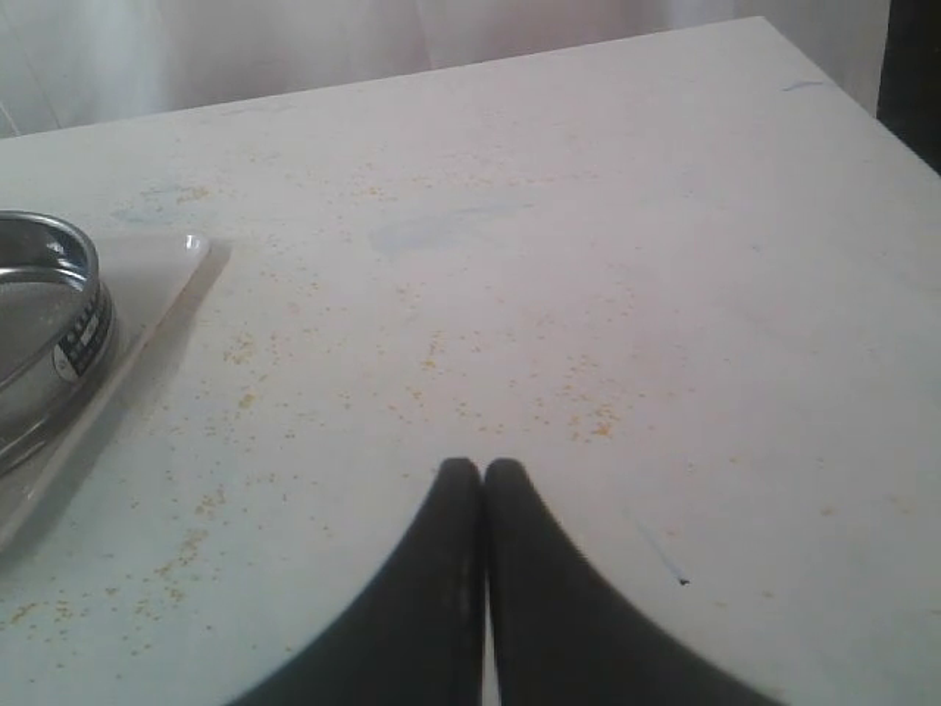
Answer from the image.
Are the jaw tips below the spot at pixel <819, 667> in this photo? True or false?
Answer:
False.
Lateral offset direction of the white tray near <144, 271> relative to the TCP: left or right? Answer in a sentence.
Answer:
To grasp the white tray near <144, 271>, the jaws have to slide left.
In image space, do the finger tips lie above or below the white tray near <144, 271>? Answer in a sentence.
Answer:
In the frame, the finger tips are below the white tray near <144, 271>.
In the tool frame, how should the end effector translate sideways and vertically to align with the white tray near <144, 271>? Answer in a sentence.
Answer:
The sideways and vertical offset from the gripper's axis to the white tray near <144, 271> is 20.6 centimetres left and 5.9 centimetres down.
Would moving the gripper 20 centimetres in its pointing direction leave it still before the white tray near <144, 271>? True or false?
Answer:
True.
